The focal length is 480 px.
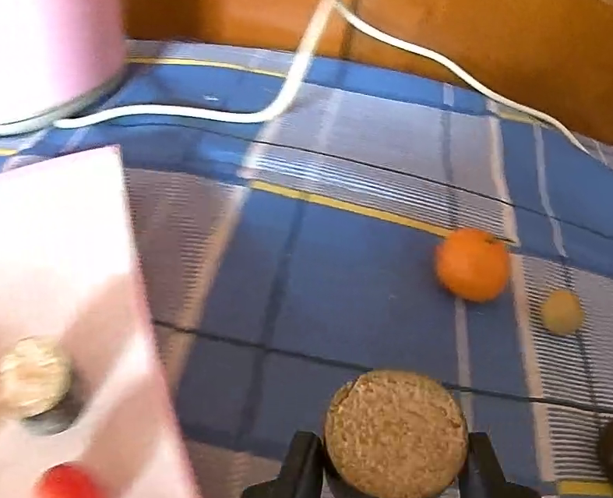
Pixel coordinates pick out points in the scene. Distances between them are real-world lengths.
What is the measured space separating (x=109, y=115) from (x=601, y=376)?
0.36m

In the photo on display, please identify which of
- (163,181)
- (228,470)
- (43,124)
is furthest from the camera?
(43,124)

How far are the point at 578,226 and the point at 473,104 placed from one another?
0.469 ft

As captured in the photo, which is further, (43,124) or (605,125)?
(605,125)

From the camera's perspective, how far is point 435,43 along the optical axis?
0.41m

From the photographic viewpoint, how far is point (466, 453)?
0.09 metres

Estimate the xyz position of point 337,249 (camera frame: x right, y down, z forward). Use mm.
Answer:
(17, 0, 256)

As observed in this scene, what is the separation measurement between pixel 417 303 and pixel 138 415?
145mm

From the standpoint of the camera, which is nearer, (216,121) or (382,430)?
(382,430)

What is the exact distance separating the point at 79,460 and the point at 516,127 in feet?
1.24

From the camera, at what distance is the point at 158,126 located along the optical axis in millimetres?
316

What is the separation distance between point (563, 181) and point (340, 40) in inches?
9.62

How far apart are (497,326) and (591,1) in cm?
34.0

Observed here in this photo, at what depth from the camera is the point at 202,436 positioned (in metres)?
0.17

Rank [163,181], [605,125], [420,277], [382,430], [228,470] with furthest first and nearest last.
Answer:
1. [605,125]
2. [163,181]
3. [420,277]
4. [228,470]
5. [382,430]

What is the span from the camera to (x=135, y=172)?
0.28 meters

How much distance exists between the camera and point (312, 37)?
306 mm

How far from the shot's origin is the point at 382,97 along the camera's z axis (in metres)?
0.38

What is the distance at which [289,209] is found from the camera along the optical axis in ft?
0.89

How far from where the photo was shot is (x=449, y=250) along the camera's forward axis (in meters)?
0.24

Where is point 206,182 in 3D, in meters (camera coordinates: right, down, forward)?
(-0.059, -0.040, 0.278)

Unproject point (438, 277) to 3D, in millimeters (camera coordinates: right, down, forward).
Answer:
(71, 15, 252)

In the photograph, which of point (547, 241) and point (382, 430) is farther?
point (547, 241)
